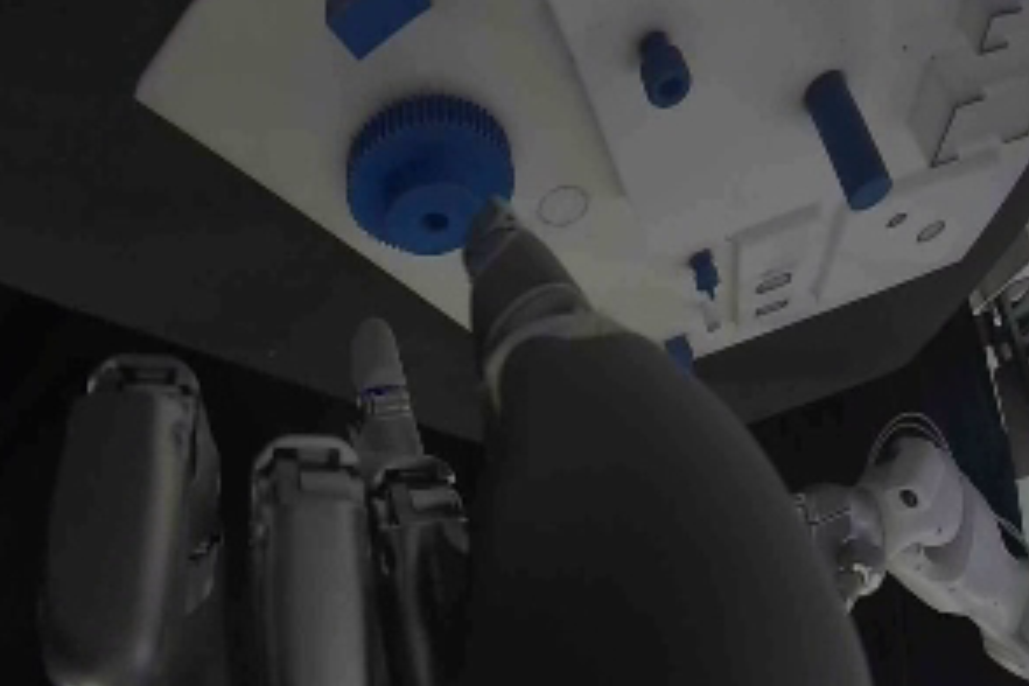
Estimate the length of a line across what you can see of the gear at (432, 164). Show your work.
Actual span ~ 5.3 cm
Endpoints: (368, 230), (484, 113)
Span in pixels = sqrt((484 - 368)**2 + (230 - 113)**2) = 165 px
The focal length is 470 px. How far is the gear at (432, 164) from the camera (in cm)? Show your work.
Depth = focal length * actual span / span in pixels = 470 * 5.3 / 165 = 15.1 cm
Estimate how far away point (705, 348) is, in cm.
37.1
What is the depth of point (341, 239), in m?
0.195
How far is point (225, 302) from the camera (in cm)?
21.9
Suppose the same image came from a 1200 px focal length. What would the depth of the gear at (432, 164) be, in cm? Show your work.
Depth = focal length * actual span / span in pixels = 1200 * 5.3 / 165 = 38.5 cm
